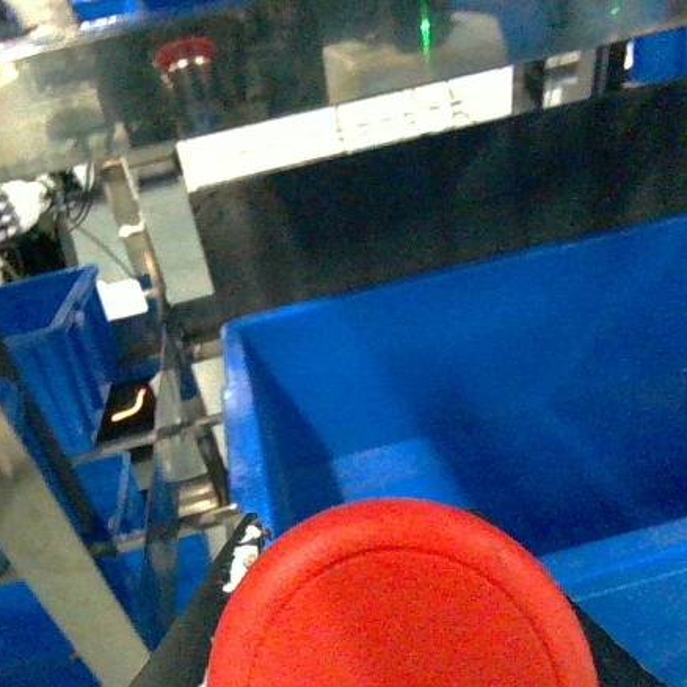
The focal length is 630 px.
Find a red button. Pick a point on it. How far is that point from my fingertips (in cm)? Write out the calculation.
Where the fingertips would meet: at (360, 534), depth ≈ 10.0 cm
Red button: at (402, 629), depth ≈ 6.4 cm
Ahead = object depth − fingertip depth = 6.4 − 10.0 = -3.6 cm
Right of the fingertips ≈ 0.1 cm
Down from the fingertips ≈ 0.2 cm
Total distance = √(ahead² + right² + down²) = √((-3.6)² + 0.1² + 0.2²) = 3.6 cm
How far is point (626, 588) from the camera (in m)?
0.276
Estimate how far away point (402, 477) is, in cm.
58.6
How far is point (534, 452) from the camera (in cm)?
58.0
